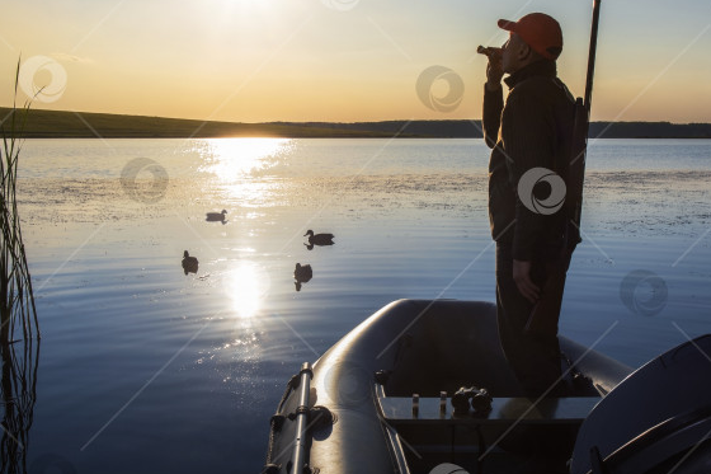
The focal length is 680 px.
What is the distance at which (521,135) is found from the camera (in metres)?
3.62

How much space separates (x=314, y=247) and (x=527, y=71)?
29.6ft

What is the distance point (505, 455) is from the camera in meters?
3.68

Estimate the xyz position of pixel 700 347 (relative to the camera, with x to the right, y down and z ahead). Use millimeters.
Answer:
(1120, 357, 2308)

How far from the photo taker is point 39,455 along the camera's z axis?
4.88 meters

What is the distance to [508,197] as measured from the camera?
12.7 feet

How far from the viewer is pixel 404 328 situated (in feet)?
17.7

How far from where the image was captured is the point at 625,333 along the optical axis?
7960 mm

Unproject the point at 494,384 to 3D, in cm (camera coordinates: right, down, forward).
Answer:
(104, 110, 524)

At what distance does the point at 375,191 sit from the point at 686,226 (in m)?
10.2

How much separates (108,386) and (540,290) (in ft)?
13.3

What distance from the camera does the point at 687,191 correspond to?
2241 centimetres

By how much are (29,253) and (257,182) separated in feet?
56.4

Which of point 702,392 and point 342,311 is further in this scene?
point 342,311

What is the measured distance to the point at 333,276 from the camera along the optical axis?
10.4 m

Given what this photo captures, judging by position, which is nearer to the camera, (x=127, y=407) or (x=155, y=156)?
(x=127, y=407)

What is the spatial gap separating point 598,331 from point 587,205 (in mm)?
11195

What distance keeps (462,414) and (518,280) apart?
77cm

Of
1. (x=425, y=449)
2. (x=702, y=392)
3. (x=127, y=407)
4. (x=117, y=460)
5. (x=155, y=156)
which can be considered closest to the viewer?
(x=702, y=392)

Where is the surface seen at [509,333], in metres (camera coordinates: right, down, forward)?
(0.87, 0.54, 3.96)

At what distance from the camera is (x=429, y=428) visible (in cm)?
359

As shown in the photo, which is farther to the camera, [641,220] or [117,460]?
[641,220]

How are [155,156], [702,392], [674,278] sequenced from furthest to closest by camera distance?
[155,156], [674,278], [702,392]
